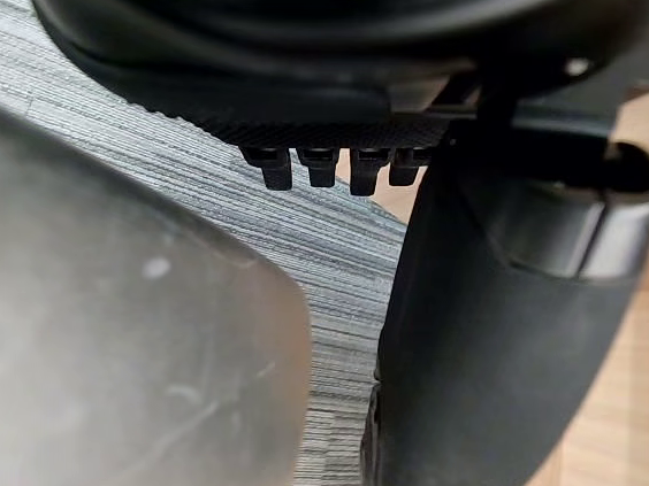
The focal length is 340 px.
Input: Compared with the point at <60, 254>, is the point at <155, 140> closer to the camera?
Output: No.
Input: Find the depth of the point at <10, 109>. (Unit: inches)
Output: About 16.5 inches.
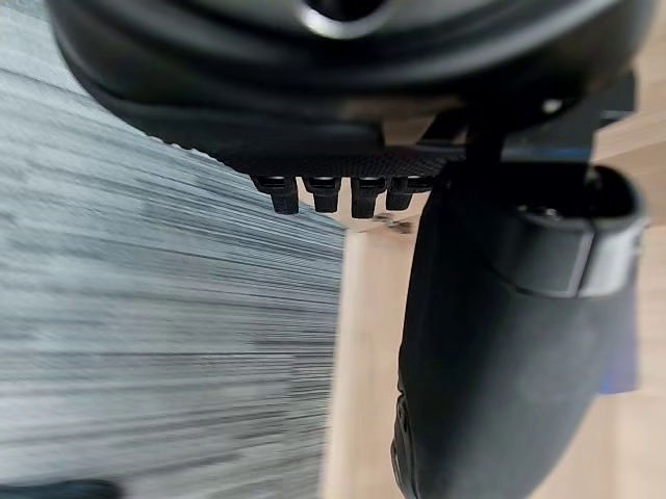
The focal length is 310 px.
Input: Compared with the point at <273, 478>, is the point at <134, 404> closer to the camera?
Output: Yes.
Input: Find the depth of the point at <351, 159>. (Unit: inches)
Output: About 2.8 inches.
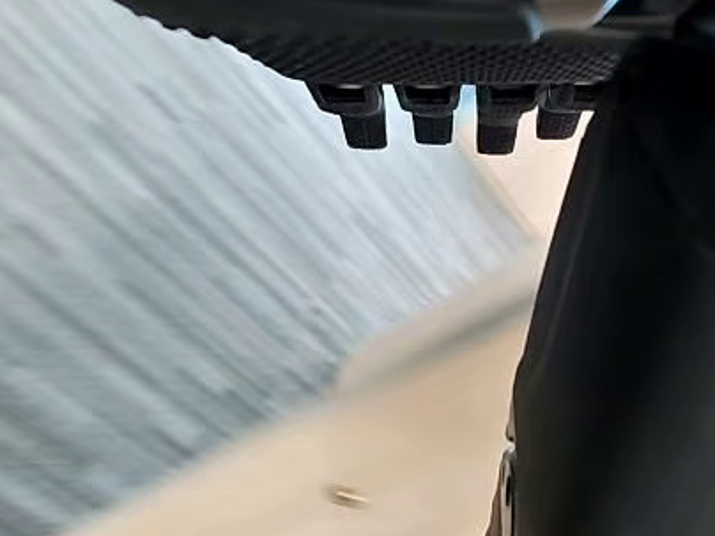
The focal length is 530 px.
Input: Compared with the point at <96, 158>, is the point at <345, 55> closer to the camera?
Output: Yes.
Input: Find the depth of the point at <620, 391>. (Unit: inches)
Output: About 2.0 inches.
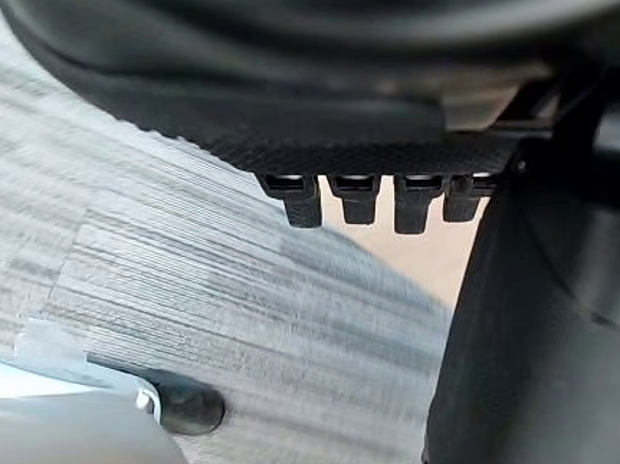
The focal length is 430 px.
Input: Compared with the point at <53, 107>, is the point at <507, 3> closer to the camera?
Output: Yes.
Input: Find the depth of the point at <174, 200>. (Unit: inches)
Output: About 24.9 inches.
